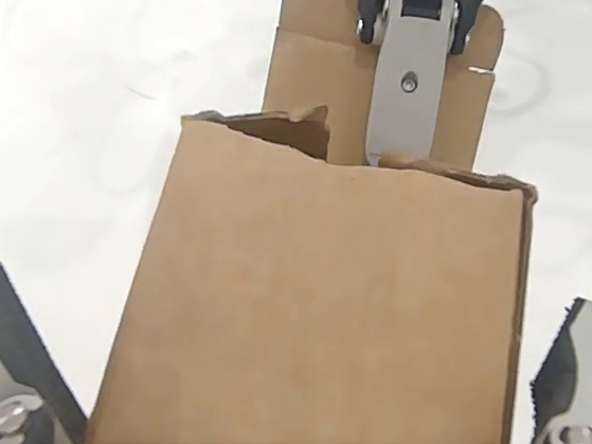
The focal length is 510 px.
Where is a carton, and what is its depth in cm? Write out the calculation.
Pixel: (316, 337)
Opposite edges: (157, 209), (523, 298)
Size in the image = sqrt((523 - 157)^2 + (298 - 209)^2) = 377 px
Physical size: about 8.3 cm
Distance = focal length * physical size / size in the image = 510 * 8.3 / 377 = 11.2 cm
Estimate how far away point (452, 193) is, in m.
0.114
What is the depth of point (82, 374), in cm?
18.2
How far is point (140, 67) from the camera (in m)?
0.278
